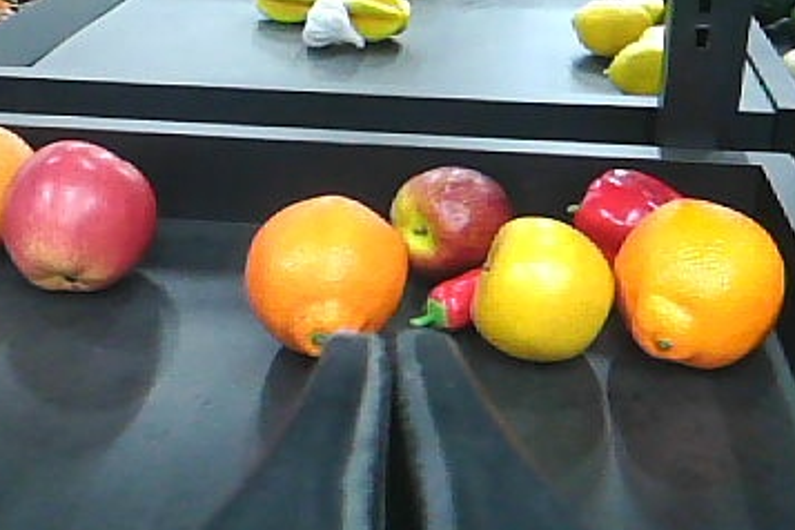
Q: Any idea how wide the red apple at (76, 228) is (centimetres)? Number only.
A: 9.0
Q: Tell me how far into the scene the red apple at (76, 228) sits, measured from the camera. (Unit: centimetres) Number only.
A: 66.9
